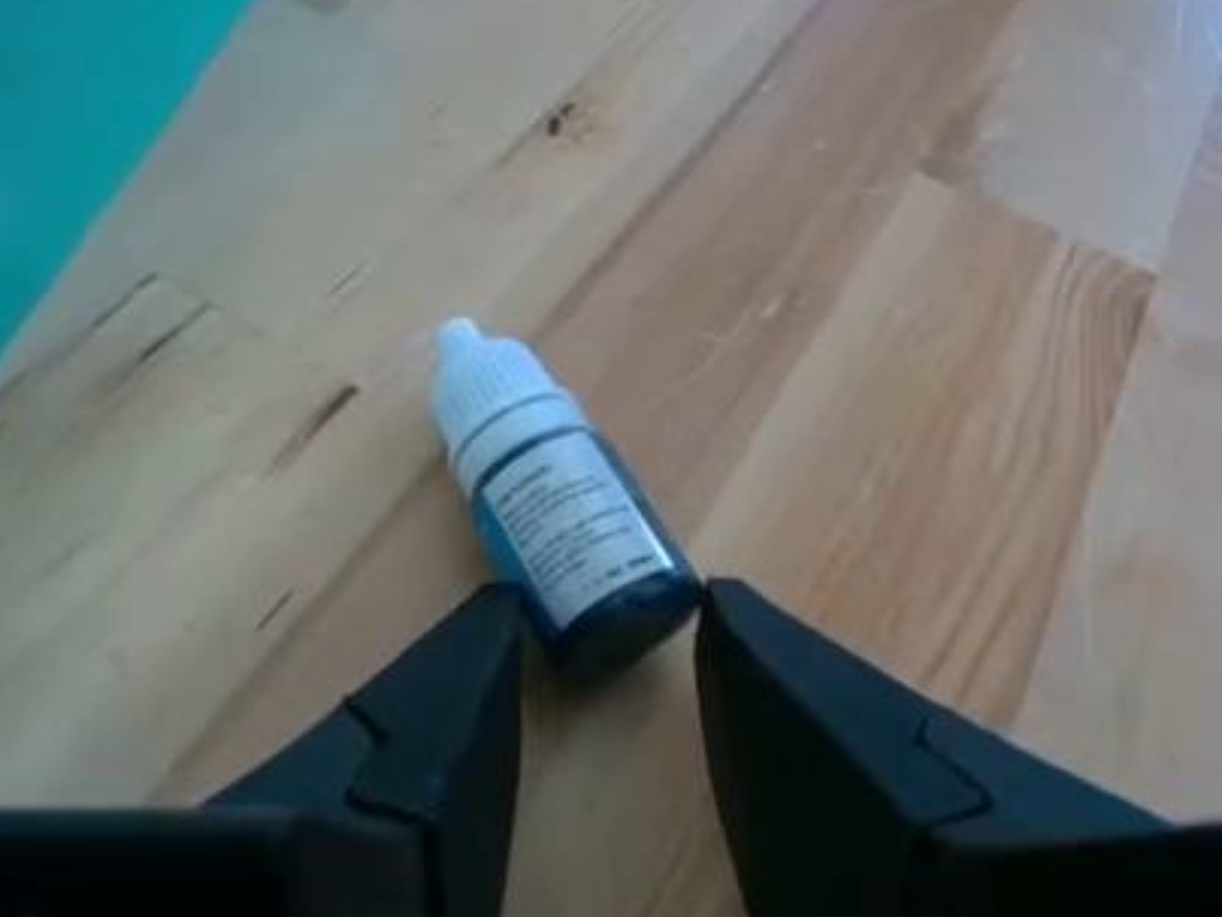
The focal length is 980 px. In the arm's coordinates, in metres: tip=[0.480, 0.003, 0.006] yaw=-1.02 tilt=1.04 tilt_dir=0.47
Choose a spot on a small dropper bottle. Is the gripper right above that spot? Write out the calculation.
Small dropper bottle: at (558, 506)
Going straight down, the gripper lands at: (616, 632)
Error right in the picture ≈ -0.008 m
Error up in the picture ≈ 0.008 m
Picture right, in the arm's axes = (cos(yaw), sin(yaw)) = (cos(-1.02), sin(-1.02)) = (0.523, -0.852)
Picture up, in the arm's axes = (-sin(yaw), cos(yaw)) = (0.852, 0.523)
Move = error right × picture right + error up × picture up = -0.008 × (0.523, -0.852) + 0.008 × (0.852, 0.523) = (0.003, 0.011) m
Target = tip + move = (0.480, 0.003) + (0.003, 0.011) = (0.483, 0.014) m
Length of the move = √(0.003² + 0.011²) = 0.011 m
Lined up (within 0.02 m)? 0.011 < 0.02, so yes
